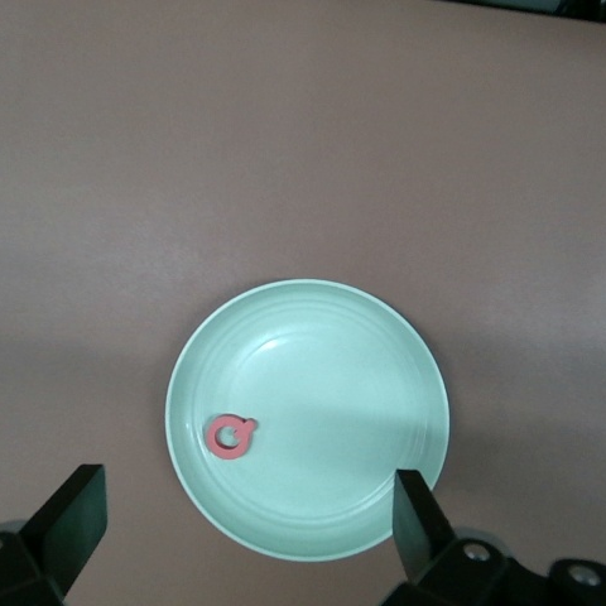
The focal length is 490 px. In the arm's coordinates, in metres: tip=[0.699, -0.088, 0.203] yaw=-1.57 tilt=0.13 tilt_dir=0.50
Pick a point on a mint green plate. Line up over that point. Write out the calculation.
Mint green plate: pixel (307, 417)
Spot straight below the gripper: (286, 398)
Offset right in the image ≈ 0.016 m
Offset up in the image ≈ -0.014 m
Image right, in the arm's axes = (cos(yaw), sin(yaw)) = (cos(-1.57), sin(-1.57)) = (0.001, -1.000)
Image up, in the arm's axes = (-sin(yaw), cos(yaw)) = (1.000, 0.001)
Move = offset right * image right + offset up * image up = 0.016 * (0.001, -1.000) + (-0.014) * (1.000, 0.001) = (-0.014, -0.016) m
Goal = tip + move = (0.699, -0.088) + (-0.014, -0.016) = (0.685, -0.104) m
Length of the move = sqrt((-0.014)^2 + (-0.016)^2) = 0.021 m
Already lined up (within 0.02 m)? 0.021 >= 0.02, so no
